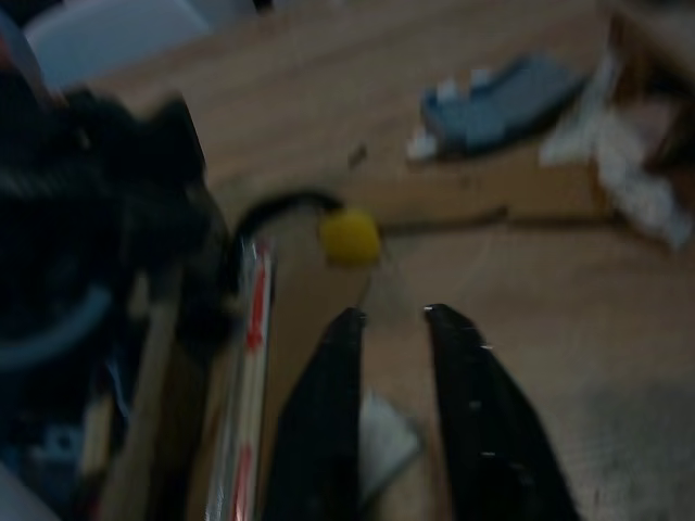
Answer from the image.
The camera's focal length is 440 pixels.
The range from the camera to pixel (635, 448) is 6 in.
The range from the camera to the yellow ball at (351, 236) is 9 in.
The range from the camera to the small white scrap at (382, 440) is 7 in.
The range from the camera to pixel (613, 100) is 9 in.
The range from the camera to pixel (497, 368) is 3 in.
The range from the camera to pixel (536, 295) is 8 in.
